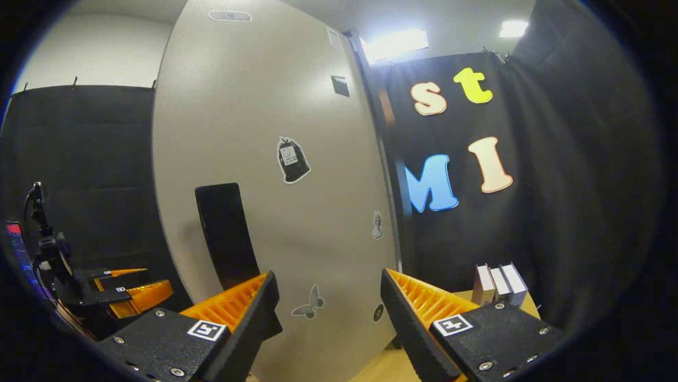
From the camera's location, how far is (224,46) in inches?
5.88

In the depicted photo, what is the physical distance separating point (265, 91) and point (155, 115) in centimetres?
11.6

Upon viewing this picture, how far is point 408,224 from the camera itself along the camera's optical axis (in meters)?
0.396

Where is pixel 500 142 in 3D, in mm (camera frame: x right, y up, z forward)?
(801, 249, 839)

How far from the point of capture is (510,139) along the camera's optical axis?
2.683ft

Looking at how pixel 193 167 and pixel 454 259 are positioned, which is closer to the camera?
pixel 193 167

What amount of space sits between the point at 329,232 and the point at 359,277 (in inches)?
4.00

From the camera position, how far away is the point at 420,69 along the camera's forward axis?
3.571 ft

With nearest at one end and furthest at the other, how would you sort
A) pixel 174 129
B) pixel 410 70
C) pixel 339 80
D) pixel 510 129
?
pixel 174 129 → pixel 339 80 → pixel 510 129 → pixel 410 70

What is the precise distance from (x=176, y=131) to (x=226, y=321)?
0.143 m

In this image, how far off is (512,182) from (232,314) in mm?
1122

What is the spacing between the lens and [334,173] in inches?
10.55

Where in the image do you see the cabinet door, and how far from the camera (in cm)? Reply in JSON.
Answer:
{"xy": [269, 149], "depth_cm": 19.2}

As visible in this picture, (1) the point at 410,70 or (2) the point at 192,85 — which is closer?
(2) the point at 192,85

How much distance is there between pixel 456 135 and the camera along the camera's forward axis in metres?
0.929

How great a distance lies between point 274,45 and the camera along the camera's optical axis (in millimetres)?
203

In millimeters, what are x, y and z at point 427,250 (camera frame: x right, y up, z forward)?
(389, -299, 883)

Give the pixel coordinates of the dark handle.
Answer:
[226,235]

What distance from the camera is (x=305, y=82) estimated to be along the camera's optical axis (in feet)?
0.798
